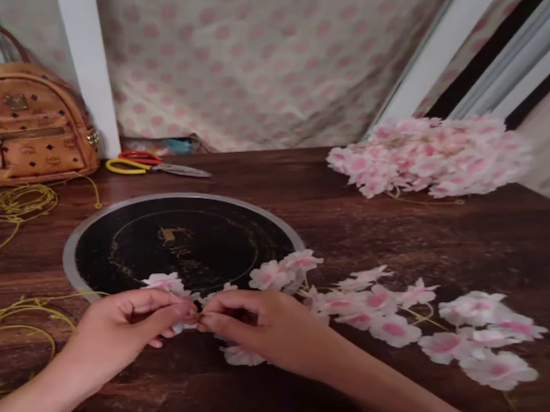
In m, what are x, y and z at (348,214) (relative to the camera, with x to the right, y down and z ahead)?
(0.102, 0.022, 0.541)

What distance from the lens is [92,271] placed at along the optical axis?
0.322 m

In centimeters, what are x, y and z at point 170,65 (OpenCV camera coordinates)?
(-20.0, -34.7, 64.3)

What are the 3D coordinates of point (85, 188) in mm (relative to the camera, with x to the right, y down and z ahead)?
(-318, -52, 495)

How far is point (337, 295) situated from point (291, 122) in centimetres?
62.8

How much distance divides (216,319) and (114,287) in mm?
150

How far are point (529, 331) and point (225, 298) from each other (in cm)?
28.7

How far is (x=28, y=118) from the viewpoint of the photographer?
0.430 metres

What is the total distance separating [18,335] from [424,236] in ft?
1.773

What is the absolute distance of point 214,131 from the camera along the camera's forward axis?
81.5 cm

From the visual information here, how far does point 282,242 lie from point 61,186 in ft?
1.278

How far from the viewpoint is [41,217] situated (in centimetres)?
38.9

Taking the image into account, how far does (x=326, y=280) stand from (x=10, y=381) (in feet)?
1.188

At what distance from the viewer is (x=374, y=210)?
56.7 cm

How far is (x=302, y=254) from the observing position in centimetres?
37.9

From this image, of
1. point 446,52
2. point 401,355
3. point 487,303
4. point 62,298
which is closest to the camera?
point 62,298

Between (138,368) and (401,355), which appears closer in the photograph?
(138,368)

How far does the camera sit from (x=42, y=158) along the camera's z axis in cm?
43.9

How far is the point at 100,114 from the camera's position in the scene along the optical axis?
0.548 meters

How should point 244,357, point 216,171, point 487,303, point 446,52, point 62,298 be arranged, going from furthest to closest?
point 446,52
point 216,171
point 487,303
point 62,298
point 244,357

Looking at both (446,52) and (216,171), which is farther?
(446,52)

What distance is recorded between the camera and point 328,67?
2.492ft

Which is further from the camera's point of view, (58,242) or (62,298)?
(58,242)
